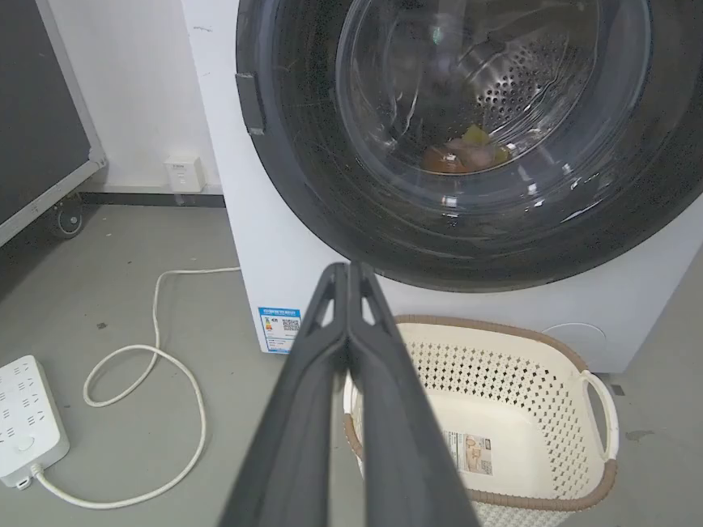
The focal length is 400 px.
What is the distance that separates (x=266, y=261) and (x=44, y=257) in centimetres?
84.9

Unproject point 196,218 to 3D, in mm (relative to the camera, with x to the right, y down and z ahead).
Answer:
(-453, -130, 1155)

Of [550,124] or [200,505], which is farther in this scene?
[200,505]

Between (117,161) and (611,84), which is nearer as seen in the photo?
(611,84)

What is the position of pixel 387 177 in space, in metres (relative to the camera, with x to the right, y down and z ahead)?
(0.046, -0.107, 0.492)

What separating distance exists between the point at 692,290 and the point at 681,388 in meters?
0.293

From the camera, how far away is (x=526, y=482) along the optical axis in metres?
0.546

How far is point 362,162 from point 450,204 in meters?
0.126

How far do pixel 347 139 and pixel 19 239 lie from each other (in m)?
1.166

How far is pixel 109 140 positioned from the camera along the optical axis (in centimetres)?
111.4

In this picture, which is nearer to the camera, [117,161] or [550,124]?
[550,124]

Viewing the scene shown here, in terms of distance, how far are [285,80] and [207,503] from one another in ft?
1.827

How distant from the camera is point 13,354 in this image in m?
0.782

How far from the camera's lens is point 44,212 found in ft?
3.411

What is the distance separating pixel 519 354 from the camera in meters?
0.583

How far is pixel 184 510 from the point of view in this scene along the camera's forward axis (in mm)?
542

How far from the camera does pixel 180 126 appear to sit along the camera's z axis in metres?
1.067

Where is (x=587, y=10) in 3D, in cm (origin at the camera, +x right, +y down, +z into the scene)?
(22.8, -24.4, 36.1)

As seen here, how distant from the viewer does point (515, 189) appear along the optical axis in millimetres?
483

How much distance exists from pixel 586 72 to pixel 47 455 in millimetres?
881

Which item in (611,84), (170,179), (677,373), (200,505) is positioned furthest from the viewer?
(170,179)

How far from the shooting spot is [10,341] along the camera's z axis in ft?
2.660

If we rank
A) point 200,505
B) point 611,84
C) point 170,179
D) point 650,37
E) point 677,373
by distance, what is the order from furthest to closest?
point 170,179 > point 677,373 > point 200,505 > point 611,84 > point 650,37
